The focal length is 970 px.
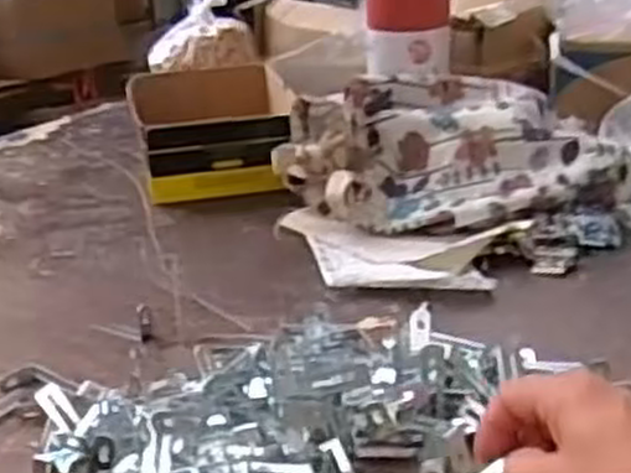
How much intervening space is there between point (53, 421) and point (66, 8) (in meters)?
1.945

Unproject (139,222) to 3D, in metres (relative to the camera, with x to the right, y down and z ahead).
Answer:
(-0.189, -0.015, 1.029)

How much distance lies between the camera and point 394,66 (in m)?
1.130

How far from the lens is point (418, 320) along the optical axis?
683 millimetres

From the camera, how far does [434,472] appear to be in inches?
22.73

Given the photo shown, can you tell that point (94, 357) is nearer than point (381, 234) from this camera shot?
Yes

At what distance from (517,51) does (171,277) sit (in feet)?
1.823

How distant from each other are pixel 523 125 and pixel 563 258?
0.479ft

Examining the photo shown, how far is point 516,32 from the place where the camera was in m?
1.201

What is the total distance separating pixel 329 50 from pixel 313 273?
1.420 ft

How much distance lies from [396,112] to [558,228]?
0.652 ft

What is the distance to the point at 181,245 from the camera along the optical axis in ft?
3.160

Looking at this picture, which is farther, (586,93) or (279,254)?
(586,93)

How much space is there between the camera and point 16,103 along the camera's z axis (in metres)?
2.410

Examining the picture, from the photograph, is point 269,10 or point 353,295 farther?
point 269,10

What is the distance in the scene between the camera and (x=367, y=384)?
2.080 ft

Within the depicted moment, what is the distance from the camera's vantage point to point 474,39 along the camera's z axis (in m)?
1.148

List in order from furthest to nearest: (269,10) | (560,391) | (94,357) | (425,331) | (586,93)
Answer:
1. (269,10)
2. (586,93)
3. (94,357)
4. (425,331)
5. (560,391)

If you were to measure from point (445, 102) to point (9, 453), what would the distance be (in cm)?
57.4

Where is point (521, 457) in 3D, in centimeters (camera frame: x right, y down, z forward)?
(8.9, 9.6, 42.2)

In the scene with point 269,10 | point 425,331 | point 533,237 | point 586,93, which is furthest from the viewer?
point 269,10

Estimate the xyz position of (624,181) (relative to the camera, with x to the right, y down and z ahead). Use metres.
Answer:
(0.292, -0.052, 0.935)

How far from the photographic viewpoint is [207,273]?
35.23 inches
